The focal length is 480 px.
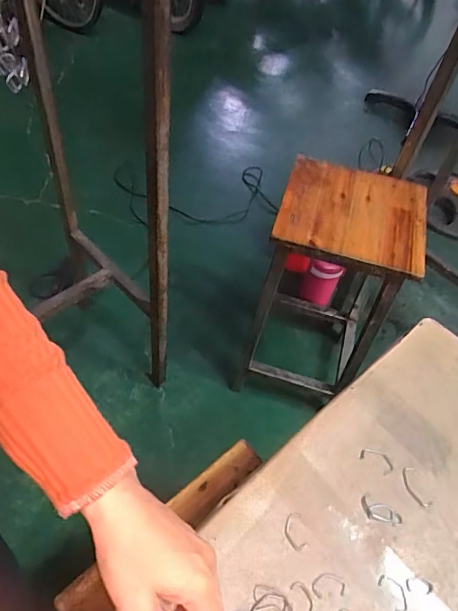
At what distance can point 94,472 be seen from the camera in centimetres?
29.1

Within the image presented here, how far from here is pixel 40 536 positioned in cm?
115.6

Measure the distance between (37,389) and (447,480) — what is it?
1.357 ft

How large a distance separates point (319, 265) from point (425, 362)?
1.021m

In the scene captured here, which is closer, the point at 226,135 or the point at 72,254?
the point at 72,254

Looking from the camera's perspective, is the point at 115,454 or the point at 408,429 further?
the point at 408,429

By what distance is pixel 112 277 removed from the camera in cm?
122.5

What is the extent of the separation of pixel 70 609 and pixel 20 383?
0.372m

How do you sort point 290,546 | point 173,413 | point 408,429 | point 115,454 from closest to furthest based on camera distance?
point 115,454 → point 290,546 → point 408,429 → point 173,413

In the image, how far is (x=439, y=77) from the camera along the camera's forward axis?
1.036m

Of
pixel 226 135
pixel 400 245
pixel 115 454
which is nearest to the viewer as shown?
pixel 115 454

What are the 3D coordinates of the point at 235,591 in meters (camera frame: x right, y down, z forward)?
(0.006, 0.242, 0.404)

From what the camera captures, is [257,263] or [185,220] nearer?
[257,263]

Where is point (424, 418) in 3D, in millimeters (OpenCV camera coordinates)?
(215, 124, 530)

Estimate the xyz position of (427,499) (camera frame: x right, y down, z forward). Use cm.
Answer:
(19.7, 19.2, 47.7)

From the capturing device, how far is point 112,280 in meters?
1.226

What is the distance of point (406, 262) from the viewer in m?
0.986

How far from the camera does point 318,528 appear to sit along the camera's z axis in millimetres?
445

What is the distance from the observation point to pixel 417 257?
0.991m

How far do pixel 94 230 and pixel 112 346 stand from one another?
0.598 metres

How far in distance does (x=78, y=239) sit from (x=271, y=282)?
0.575 metres

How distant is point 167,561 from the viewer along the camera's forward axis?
291 mm

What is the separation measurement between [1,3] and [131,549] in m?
0.715
